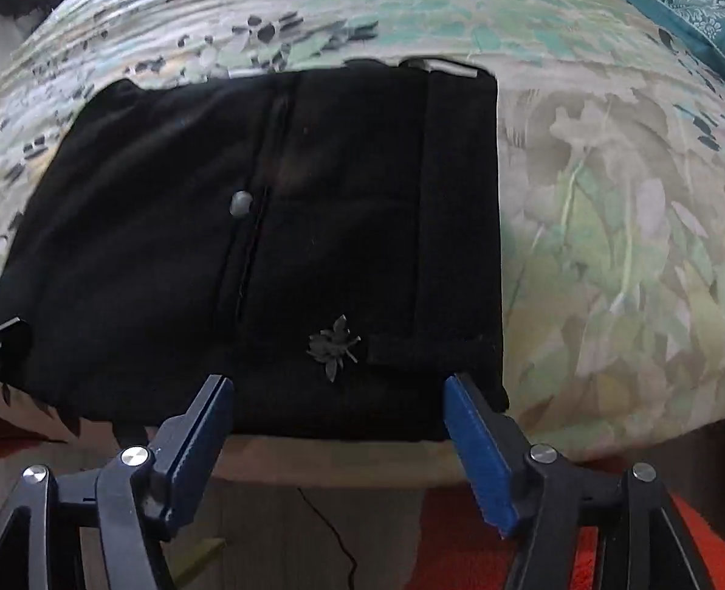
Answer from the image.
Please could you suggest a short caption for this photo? Gripper approaching folded black fabric on a bed
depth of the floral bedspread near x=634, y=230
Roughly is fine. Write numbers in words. nineteen centimetres
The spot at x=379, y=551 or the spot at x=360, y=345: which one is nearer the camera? the spot at x=360, y=345
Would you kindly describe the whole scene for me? A folded black garment or cloth lies on a bed covered with a floral-patterned spread in pale greens, creams and greys. Two black gripper fingers with blue pads reach in from the bottom of the view. Below the edge of the bed, part of the floor, a thin dark cord and something bright red can be seen.
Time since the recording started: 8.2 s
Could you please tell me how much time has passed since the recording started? 8.2 seconds have passed since the recording started.
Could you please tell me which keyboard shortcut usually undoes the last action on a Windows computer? Ctrl+Z
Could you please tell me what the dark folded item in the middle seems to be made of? It seems to be made of a soft woven or knitted fabric.
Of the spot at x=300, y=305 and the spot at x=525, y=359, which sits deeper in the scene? the spot at x=525, y=359
